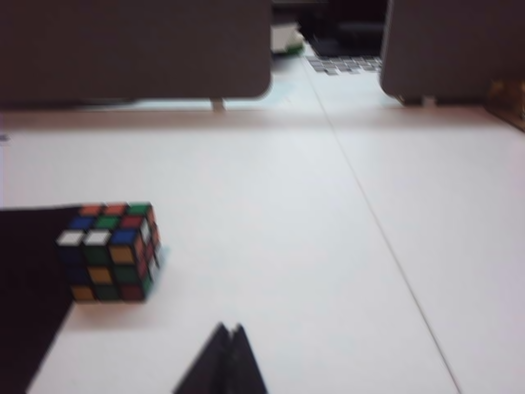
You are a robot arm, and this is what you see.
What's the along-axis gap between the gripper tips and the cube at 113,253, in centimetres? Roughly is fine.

15 centimetres.

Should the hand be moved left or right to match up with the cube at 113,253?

Left.

